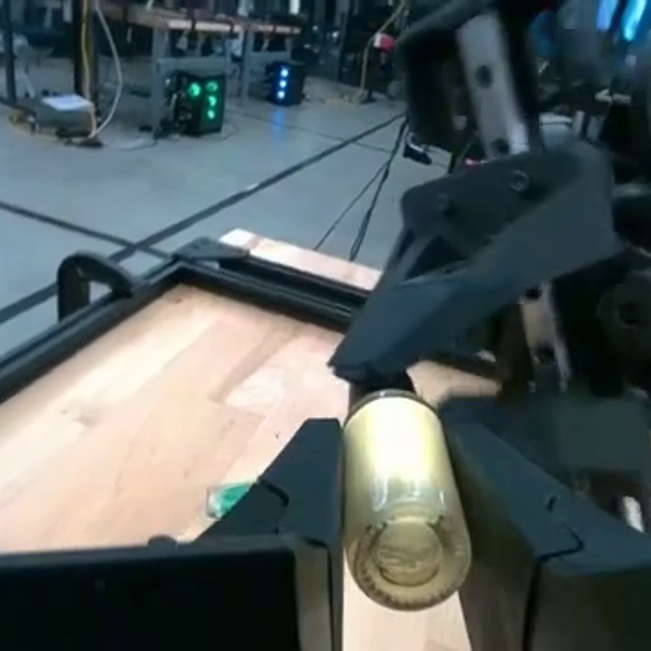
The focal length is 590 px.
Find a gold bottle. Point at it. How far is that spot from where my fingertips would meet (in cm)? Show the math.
Where the fingertips would meet: pixel (395, 434), depth ≈ 11.0 cm
Gold bottle: pixel (405, 534), depth ≈ 8.1 cm
Ahead = object depth − fingertip depth = 8.1 − 11.0 = -2.9 cm
Right of the fingertips ≈ -0.1 cm
Down from the fingertips ≈ 0.9 cm
Total distance = √(ahead² + right² + down²) = √((-2.9)² + (-0.1)² + 0.9²) = 3.0 cm
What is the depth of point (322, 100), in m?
6.197
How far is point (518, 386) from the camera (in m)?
0.165
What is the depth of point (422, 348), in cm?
12.9
